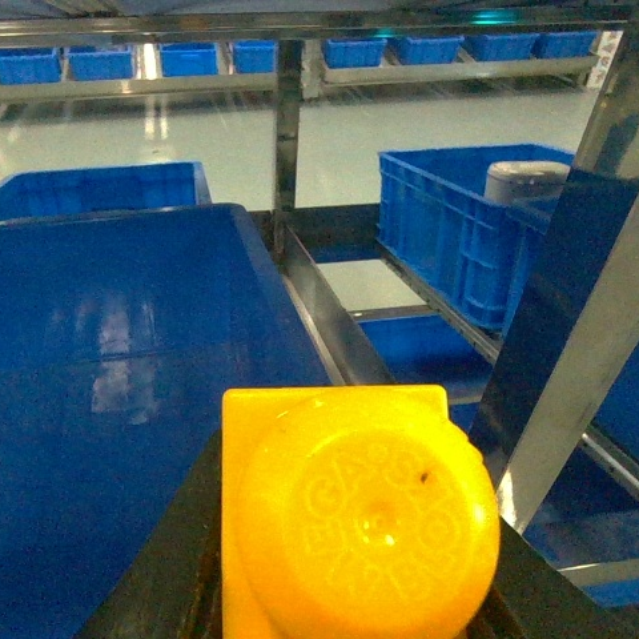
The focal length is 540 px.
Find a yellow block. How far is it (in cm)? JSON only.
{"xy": [357, 514], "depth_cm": 6.1}
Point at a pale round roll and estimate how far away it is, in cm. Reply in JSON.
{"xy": [525, 180], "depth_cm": 83.2}
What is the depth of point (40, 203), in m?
0.932
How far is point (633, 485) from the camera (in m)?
0.489
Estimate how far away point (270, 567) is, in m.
0.062
